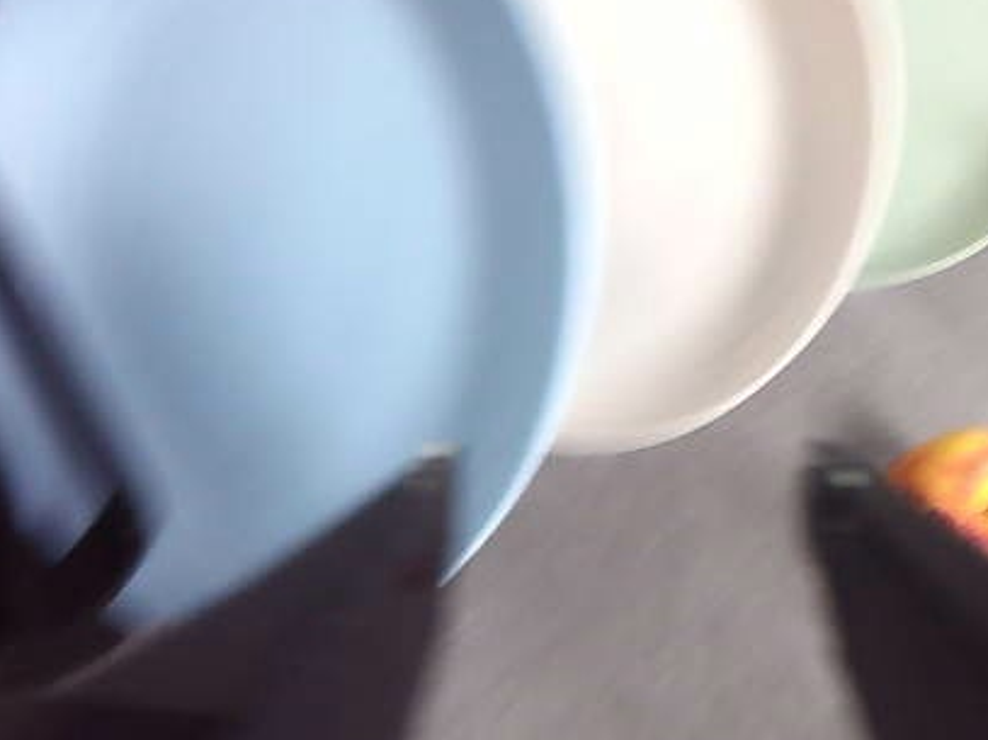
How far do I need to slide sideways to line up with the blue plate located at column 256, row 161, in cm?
That's 10.0 cm to the left.

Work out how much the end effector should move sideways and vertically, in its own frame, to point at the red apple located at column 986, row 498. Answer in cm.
It's 12.9 cm to the right and 15.2 cm down.

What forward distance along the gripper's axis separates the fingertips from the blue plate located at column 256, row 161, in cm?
Still 16.7 cm.

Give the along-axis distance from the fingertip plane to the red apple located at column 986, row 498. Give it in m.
It's 0.234 m.

